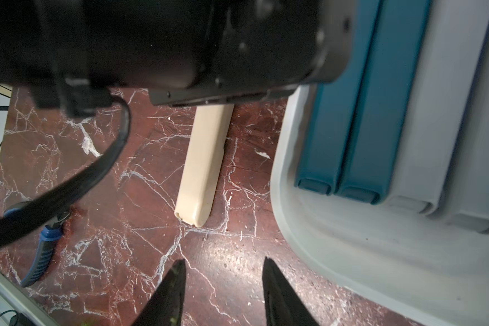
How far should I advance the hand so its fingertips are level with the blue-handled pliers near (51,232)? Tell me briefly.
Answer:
131mm from the fingertips.
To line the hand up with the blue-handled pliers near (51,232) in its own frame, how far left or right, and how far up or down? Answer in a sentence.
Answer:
Move 244mm left and 113mm down.
